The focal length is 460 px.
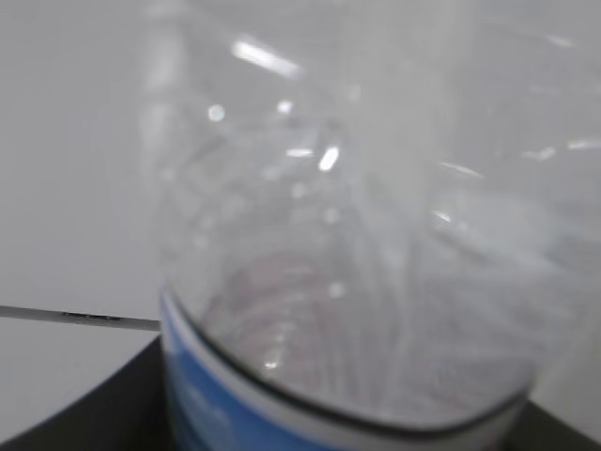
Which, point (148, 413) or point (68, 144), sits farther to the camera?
point (68, 144)

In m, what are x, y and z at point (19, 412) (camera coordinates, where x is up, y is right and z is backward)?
(-0.143, -0.198, -0.327)

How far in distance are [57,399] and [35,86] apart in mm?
223

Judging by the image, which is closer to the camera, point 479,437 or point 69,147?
point 479,437

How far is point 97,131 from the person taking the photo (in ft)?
1.114

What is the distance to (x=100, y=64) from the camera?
0.342 m

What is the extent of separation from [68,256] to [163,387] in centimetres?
28.5

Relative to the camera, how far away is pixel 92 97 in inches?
13.38

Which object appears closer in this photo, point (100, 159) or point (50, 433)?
point (50, 433)

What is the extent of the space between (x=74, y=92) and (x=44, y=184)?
7.0cm

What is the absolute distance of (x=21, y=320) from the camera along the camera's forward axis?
327mm

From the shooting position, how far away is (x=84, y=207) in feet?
1.102

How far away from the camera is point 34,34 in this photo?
0.333m

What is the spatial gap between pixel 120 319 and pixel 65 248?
0.212ft

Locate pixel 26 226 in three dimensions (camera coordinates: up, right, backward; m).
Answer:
(-0.012, -0.192, -0.327)

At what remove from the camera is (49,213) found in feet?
1.084

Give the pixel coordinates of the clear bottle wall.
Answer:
(376, 236)

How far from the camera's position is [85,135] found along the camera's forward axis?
338 millimetres
